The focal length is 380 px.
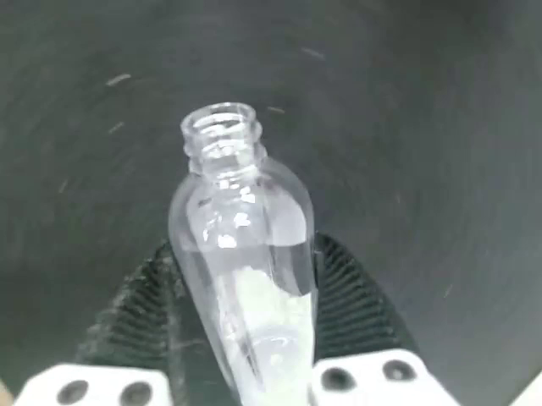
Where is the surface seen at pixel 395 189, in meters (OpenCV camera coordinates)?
(0.053, -0.004, 0.158)

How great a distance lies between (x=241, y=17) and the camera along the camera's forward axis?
4.52 inches

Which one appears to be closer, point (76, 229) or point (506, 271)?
point (76, 229)

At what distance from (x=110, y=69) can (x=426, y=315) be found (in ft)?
0.59

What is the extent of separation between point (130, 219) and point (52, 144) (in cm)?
3.3

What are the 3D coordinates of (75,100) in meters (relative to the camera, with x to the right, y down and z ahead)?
(-0.055, -0.028, 0.111)

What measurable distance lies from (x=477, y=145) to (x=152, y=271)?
0.14m

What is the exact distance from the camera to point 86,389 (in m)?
0.07

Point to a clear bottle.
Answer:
(228, 194)

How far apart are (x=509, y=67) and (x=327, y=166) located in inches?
3.26

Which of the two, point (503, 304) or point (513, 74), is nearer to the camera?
point (513, 74)

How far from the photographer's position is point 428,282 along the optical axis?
0.19m

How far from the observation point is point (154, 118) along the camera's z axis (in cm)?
11.9

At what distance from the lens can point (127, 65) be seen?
11.1cm

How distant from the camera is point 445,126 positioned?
0.15 m

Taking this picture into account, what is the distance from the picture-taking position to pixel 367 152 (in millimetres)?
148

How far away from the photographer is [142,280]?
4.17 inches

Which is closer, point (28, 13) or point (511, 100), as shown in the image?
point (28, 13)
